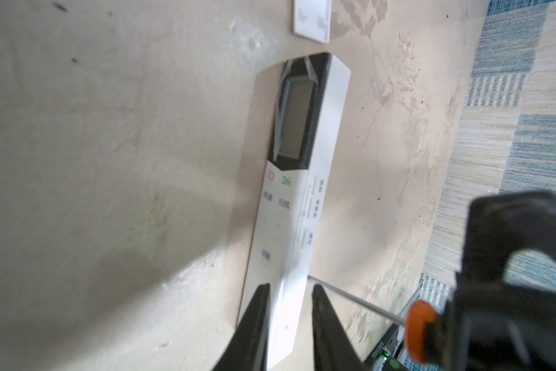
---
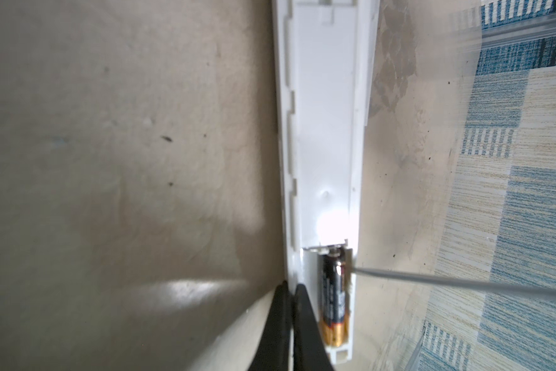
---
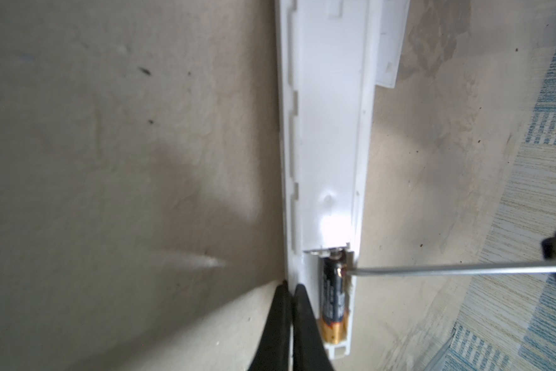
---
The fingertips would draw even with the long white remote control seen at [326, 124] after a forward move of 0.5 centimeters.
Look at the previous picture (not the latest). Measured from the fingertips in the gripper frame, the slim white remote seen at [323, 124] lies 1.3 centimeters right, 6.8 centimeters up and 1.7 centimeters forward.
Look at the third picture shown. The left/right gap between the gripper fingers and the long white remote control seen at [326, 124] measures 1.2 centimeters right.
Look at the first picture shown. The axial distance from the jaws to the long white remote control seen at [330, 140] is 4.3 centimeters.
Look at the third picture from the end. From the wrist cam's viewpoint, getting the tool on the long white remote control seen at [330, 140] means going up.
